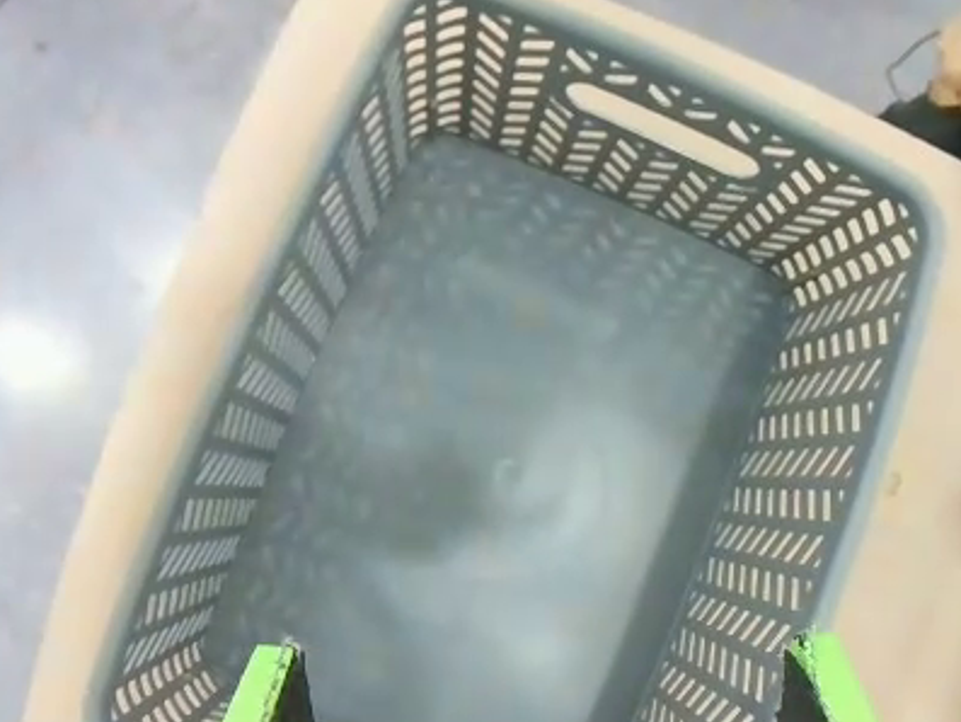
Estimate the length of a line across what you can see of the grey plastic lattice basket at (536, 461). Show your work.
Real size: about 22.3 cm
Edge pixels: (227, 353), (833, 592)
Apparent size = sqrt((833 - 227)^2 + (592 - 353)^2) = 651 px
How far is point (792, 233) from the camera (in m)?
0.375
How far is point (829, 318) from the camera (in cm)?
37.3
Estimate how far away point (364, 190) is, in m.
0.347
